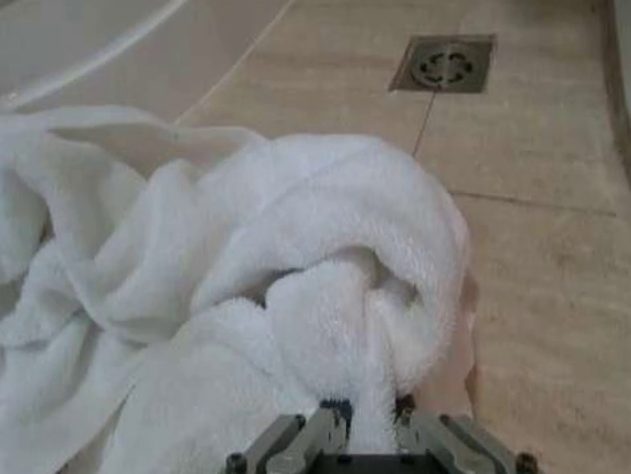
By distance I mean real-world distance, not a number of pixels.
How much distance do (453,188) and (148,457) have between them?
0.940ft

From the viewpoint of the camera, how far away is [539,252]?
0.315m

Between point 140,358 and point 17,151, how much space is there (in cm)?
12.6

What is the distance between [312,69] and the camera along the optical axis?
560 mm

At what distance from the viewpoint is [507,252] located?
0.323m

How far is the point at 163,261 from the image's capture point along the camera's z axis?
0.972ft

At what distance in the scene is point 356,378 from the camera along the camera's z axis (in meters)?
0.182

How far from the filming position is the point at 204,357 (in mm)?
239

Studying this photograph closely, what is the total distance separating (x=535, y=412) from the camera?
0.814 feet

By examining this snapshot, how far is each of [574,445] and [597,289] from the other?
0.313 feet

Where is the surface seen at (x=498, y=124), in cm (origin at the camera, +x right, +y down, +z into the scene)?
(18.0, -8.3, 41.4)

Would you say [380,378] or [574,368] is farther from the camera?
[574,368]

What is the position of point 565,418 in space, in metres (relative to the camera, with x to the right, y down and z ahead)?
(0.147, 0.080, 0.240)

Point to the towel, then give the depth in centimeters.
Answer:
[313,298], 20.6 centimeters

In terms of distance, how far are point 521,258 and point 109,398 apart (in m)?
0.297

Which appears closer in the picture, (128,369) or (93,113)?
(128,369)

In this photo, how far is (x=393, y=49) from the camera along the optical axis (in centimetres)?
54.3

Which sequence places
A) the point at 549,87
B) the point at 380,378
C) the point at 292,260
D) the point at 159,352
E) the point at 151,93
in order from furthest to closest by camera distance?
the point at 151,93, the point at 549,87, the point at 159,352, the point at 292,260, the point at 380,378
